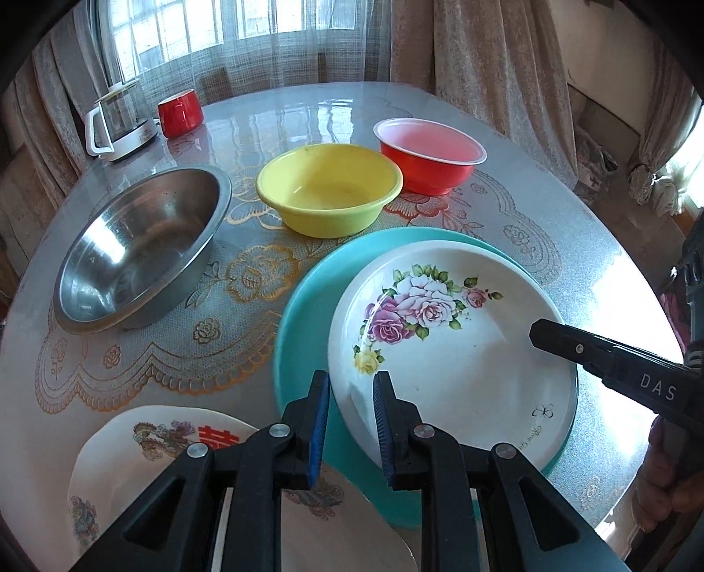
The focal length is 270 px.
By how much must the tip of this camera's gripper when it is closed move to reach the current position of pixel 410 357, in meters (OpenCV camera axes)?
(0.035, -0.006, 0.021)

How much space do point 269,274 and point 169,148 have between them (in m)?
0.416

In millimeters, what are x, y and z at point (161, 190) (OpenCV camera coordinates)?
(-176, -109, 190)

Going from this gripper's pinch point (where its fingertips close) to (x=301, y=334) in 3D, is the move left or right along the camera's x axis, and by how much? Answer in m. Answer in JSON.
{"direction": "left", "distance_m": 0.028}

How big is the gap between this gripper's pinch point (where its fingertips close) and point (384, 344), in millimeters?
33

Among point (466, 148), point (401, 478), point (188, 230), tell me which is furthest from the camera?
point (466, 148)

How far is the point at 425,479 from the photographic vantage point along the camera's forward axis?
63 mm

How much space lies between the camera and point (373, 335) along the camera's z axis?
15.5 cm

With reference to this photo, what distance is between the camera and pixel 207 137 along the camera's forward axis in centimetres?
35.6

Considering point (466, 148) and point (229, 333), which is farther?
point (466, 148)

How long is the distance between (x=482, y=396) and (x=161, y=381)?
0.201 m

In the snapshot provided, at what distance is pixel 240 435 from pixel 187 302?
0.123 meters

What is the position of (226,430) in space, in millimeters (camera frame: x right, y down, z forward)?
(-52, 52, 97)

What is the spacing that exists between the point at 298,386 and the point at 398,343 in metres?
0.062

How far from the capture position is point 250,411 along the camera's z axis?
0.137m

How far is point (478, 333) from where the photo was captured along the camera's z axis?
0.525 feet

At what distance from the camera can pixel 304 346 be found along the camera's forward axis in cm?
15.1

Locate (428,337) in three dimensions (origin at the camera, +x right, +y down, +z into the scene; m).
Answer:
(0.047, 0.018, 0.158)

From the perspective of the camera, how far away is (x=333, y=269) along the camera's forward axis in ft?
0.577

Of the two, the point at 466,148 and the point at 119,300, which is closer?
the point at 119,300

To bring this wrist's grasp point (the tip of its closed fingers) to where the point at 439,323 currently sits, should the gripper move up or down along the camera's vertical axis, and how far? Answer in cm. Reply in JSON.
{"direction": "up", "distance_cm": 2.5}

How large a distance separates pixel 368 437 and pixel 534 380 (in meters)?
0.113

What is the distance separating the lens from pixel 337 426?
0.419 feet

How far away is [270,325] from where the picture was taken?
167 mm

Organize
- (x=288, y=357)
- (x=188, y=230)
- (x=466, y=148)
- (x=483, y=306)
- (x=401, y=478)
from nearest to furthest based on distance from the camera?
(x=401, y=478)
(x=288, y=357)
(x=483, y=306)
(x=188, y=230)
(x=466, y=148)

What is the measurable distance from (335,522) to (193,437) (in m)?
0.071

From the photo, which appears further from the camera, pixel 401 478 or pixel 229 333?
pixel 229 333
